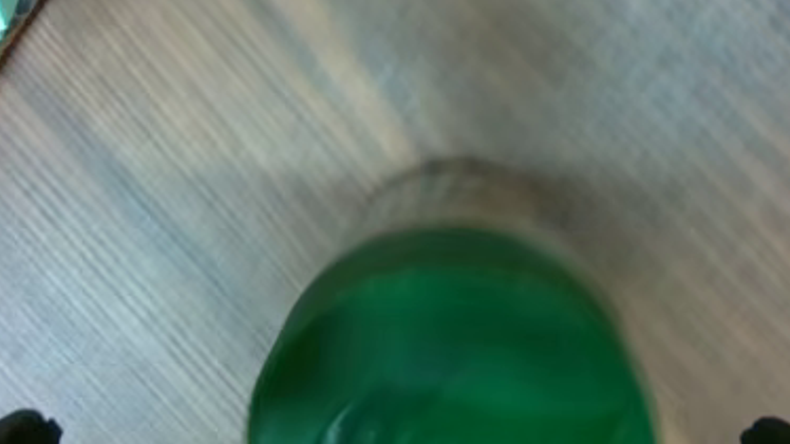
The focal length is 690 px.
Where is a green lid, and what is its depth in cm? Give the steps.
Position in the image: (450, 438)
Opposite edges: (252, 405), (645, 405)
Apparent span = 645 - 252 = 393 px
True span ≈ 5.9 cm
Distance from the camera = focal length · true span / apparent span = 690 · 5.9 / 393 = 10.4 cm
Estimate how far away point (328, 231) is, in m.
0.19
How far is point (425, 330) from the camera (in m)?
0.10
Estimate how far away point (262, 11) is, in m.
0.18
